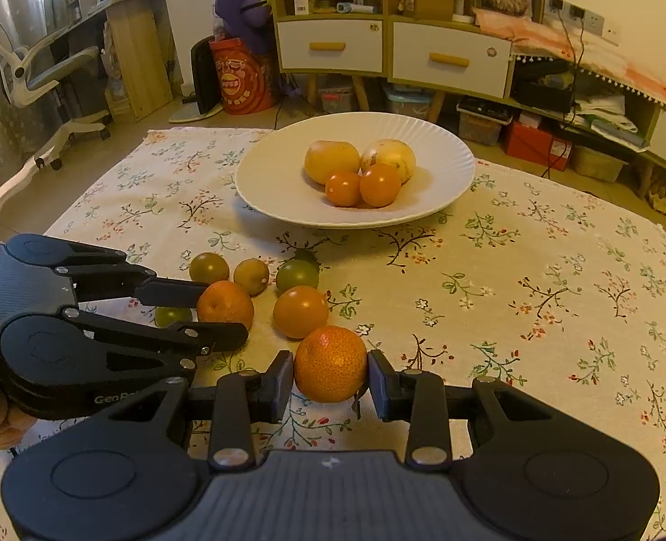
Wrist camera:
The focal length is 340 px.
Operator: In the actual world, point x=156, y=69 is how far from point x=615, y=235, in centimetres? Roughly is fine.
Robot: 200 centimetres
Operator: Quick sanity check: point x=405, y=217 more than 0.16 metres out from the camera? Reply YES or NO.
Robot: YES.
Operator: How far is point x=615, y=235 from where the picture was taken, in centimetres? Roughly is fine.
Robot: About 26 centimetres.
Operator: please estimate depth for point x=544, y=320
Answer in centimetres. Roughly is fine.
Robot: It's 20 centimetres away.
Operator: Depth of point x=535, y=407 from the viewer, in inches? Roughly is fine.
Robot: Roughly 3 inches from the viewpoint.
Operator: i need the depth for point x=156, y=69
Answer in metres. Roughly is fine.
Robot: Maybe 1.40 metres.
